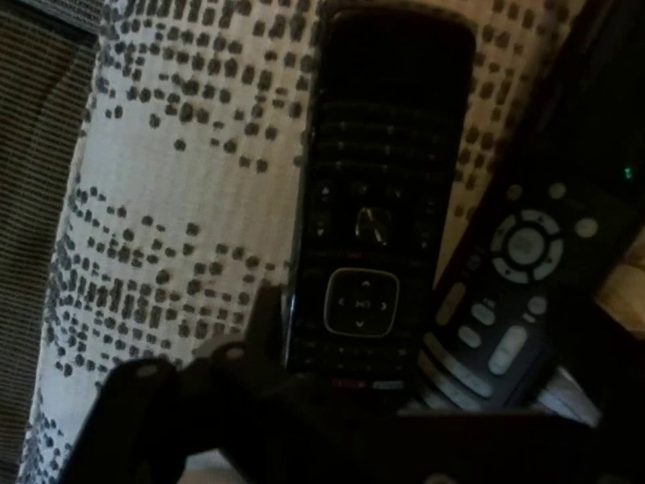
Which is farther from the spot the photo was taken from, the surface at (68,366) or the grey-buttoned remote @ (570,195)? The surface at (68,366)
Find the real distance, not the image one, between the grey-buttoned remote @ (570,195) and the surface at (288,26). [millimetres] Roughly 114 mm
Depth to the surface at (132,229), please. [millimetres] Roughly 204 mm
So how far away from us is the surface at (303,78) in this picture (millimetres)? Roughly 179 mm
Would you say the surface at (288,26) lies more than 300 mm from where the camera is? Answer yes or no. No
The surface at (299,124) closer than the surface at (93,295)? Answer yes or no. Yes
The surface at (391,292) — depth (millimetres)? Roughly 184 mm
